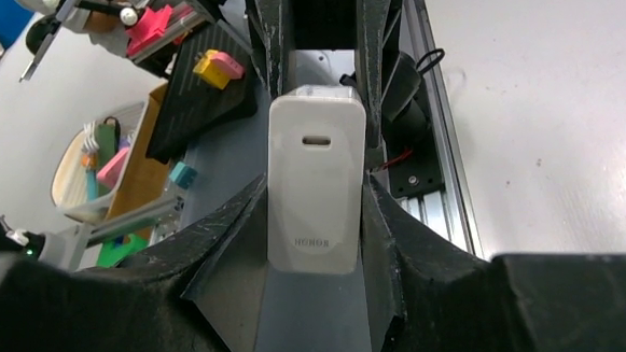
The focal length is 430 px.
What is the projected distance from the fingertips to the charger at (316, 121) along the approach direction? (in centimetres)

~0.6 centimetres

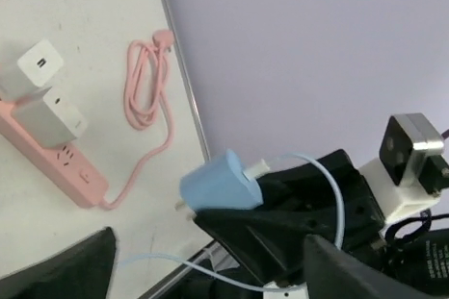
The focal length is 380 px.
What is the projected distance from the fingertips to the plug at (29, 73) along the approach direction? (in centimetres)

~24.0 centimetres

